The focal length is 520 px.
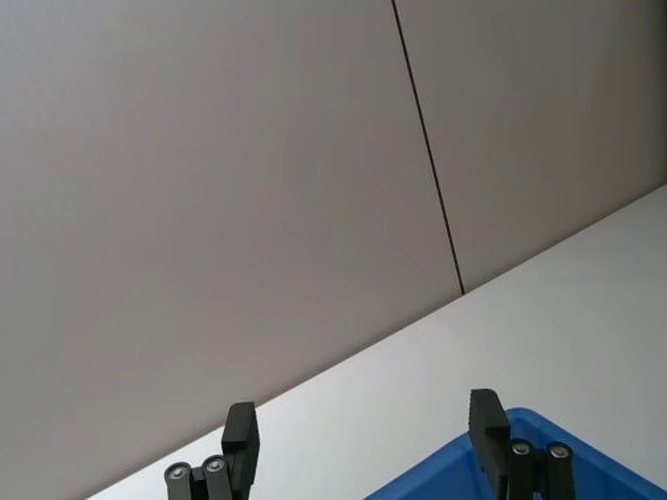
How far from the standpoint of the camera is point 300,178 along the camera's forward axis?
1.725 ft

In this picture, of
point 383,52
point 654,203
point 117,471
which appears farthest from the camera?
point 654,203

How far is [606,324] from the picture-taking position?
520 millimetres

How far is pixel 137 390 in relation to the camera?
48.1 cm

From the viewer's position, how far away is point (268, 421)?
0.516 meters

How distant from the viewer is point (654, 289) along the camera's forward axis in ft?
1.808

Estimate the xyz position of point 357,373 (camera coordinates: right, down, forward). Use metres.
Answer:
(0.025, 0.129, 0.552)

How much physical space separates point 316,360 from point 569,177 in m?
0.425

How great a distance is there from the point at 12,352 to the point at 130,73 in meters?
0.251

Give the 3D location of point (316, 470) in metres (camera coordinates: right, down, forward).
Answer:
(-0.014, 0.184, 0.440)

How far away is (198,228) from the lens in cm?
48.4

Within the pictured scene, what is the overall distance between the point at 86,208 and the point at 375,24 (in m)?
0.338

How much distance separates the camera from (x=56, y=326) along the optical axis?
17.28 inches

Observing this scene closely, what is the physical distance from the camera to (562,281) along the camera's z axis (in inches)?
24.35

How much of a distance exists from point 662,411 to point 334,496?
0.850 ft

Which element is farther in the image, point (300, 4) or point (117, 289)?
point (300, 4)

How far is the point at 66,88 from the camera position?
0.420 m

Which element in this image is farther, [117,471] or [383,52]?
[383,52]

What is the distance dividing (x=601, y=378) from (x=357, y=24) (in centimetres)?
40.8

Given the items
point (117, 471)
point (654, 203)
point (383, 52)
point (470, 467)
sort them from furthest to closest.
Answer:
point (654, 203)
point (383, 52)
point (117, 471)
point (470, 467)

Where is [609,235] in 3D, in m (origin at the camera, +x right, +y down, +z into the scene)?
(0.370, -0.020, 0.696)

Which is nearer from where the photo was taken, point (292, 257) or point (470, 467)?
point (470, 467)

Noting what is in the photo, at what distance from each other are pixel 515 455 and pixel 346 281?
0.424 m
